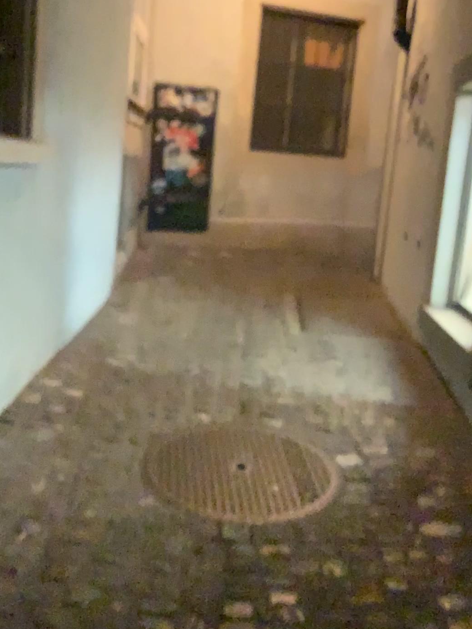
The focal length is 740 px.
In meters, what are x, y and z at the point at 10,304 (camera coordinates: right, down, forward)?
(-0.90, -0.04, 2.93)

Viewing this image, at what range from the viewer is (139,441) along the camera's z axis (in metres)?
2.83

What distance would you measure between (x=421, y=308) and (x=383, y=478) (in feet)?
6.21

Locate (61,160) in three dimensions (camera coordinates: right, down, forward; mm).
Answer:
(-823, -724, 3440)

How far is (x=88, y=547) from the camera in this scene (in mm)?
2130

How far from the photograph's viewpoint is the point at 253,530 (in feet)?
7.52

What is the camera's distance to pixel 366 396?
3.41 m

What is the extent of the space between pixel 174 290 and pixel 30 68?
7.33 feet

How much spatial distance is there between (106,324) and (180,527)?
1.97 m

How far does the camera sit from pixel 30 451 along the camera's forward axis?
103 inches

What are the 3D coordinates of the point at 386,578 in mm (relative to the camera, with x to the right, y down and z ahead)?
(414, 723, 2094)

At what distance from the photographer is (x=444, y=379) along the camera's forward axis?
3.52 m

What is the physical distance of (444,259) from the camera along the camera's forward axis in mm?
3923

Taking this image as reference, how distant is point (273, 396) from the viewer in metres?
3.35

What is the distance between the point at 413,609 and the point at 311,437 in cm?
105

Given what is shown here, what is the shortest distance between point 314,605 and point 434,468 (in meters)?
0.95

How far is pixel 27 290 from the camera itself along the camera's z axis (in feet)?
10.2

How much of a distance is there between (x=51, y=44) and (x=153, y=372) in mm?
1528
